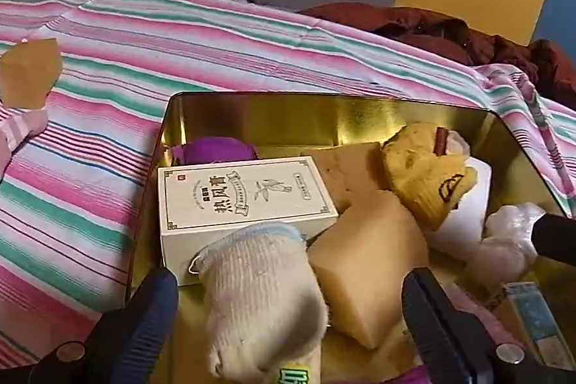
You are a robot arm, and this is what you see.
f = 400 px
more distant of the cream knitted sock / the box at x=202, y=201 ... box
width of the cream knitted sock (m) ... 0.047
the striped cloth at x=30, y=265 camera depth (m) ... 0.211
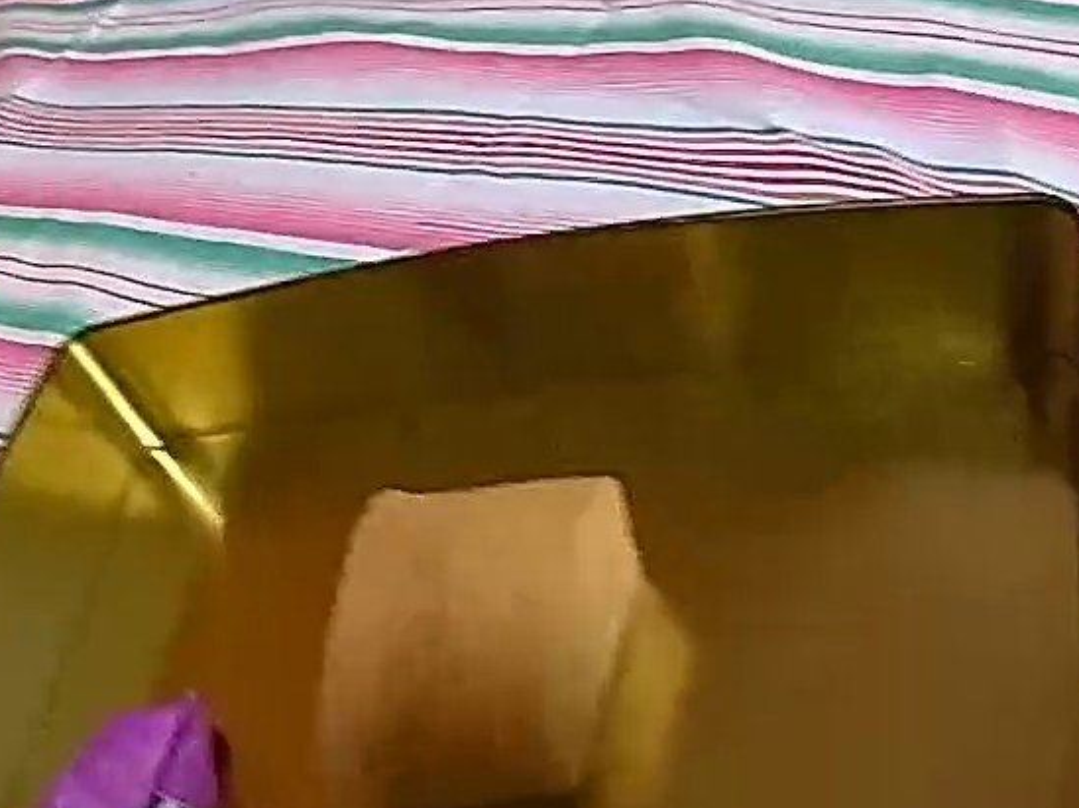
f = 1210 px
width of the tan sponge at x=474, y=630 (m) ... 0.062
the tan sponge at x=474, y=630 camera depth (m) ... 0.243
